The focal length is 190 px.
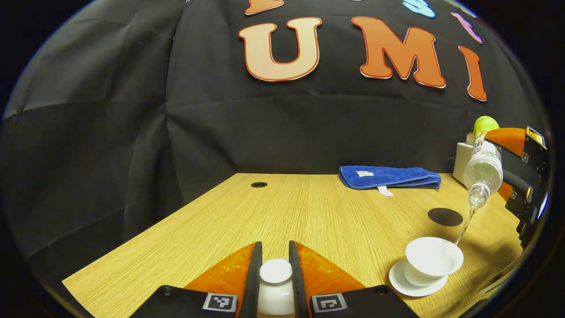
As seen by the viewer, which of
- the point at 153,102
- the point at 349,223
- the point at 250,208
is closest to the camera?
the point at 349,223

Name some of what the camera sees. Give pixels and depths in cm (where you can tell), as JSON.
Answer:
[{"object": "wooden table", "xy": [261, 216], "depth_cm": 37.8}, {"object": "dark round coaster", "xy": [445, 216]}, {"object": "folded blue towel", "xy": [389, 177], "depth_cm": 54.2}, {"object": "wood-grain table", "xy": [307, 210], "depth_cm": 40.8}, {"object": "black cloth wall", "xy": [134, 118], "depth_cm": 47.1}, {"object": "open teacup", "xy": [432, 257]}]

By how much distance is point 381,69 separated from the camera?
528 mm

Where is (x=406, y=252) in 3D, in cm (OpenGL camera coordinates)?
(14.1, -11.4, -14.7)

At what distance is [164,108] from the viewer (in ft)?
2.027

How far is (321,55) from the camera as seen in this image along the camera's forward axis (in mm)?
570

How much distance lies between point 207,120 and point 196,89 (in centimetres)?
16.0

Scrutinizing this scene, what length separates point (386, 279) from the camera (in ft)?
0.517

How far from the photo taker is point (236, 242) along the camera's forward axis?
266 mm

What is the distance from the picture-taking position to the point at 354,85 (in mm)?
578

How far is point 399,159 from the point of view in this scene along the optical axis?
618 mm

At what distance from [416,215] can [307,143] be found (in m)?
0.470

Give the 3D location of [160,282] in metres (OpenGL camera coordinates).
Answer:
(-0.149, -0.172, -0.140)

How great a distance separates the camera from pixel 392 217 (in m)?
0.335

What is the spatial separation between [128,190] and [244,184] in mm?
415

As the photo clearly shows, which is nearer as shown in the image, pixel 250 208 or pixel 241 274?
pixel 241 274

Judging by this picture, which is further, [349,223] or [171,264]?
[349,223]
